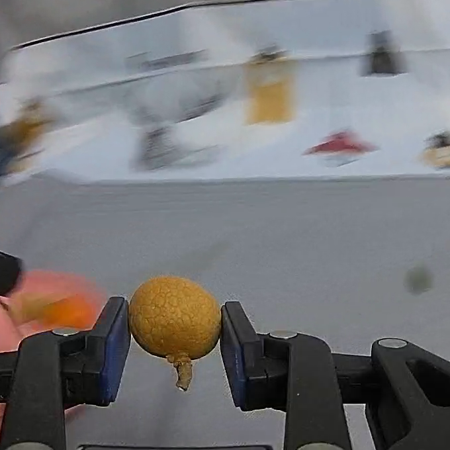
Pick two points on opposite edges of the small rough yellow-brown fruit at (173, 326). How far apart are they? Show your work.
Real span ~ 2.4 cm
Opposite edges: (148, 352), (208, 292)
Span in pixels = sqrt((208 - 148)**2 + (352 - 292)**2) = 85 px
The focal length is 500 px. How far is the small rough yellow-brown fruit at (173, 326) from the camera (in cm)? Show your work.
Depth = focal length * real span / span in pixels = 500 * 2.4 / 85 = 14.1 cm
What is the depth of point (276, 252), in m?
0.485
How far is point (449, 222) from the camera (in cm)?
45.7
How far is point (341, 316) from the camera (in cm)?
40.0
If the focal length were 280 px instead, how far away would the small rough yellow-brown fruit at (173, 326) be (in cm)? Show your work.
Depth = focal length * real span / span in pixels = 280 * 2.4 / 85 = 7.9 cm
